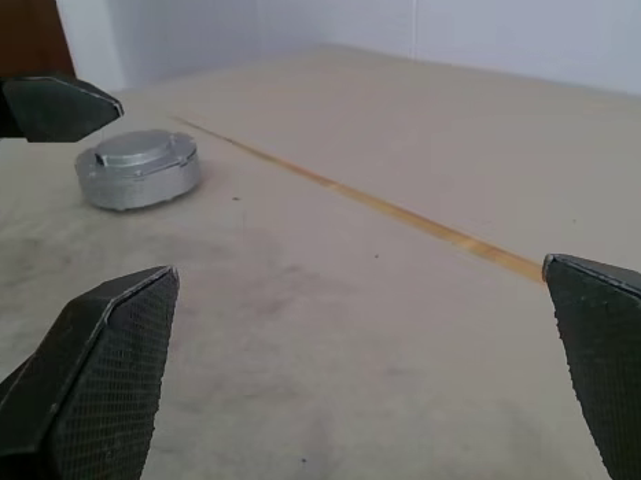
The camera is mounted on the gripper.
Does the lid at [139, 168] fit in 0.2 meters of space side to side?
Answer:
Yes
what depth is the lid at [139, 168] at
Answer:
Roughly 14.8 inches
